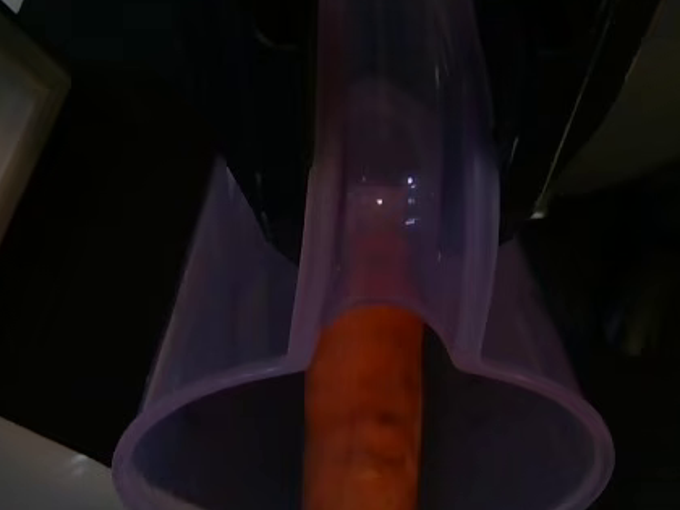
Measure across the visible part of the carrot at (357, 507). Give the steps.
Actual size ≈ 1.8 cm
Opposite edges: (303, 507), (416, 509)
Size in the image = √((416 - 303)² + (509 - 507)²) = 113 px
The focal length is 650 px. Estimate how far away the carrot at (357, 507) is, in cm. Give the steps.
Depth = focal length × actual size / size in the image = 650 × 1.8 / 113 = 10.4 cm
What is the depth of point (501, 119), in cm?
7.9
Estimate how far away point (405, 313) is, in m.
0.088
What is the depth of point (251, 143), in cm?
7.4
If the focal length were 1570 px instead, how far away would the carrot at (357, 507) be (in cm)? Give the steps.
Depth = focal length × actual size / size in the image = 1570 × 1.8 / 113 = 25.0 cm
